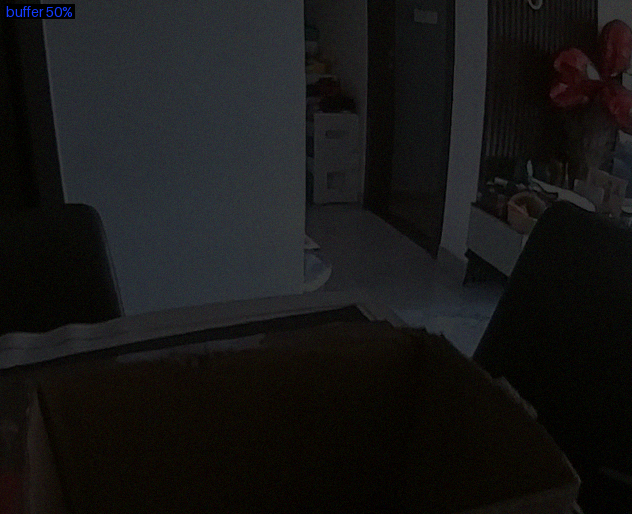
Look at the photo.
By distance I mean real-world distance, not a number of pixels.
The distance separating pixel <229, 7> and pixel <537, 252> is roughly 88.1 cm.
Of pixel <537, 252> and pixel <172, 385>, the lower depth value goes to pixel <172, 385>.
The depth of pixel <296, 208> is 151.6 cm.
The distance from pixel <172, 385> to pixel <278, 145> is 119.8 cm.
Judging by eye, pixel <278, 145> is 144.0 cm from the camera.
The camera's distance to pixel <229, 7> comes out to 127.9 cm.
